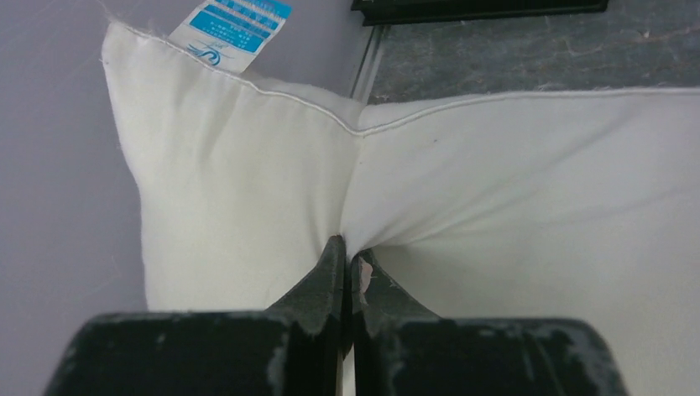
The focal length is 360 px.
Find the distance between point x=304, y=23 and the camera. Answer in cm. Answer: About 49.0 cm
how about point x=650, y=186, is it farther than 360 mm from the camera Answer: No
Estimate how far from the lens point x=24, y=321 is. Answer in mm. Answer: About 312 mm
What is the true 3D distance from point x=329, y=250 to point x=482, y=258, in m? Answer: About 0.077 m
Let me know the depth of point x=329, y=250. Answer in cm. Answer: About 12.4 cm
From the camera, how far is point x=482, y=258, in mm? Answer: About 162 mm
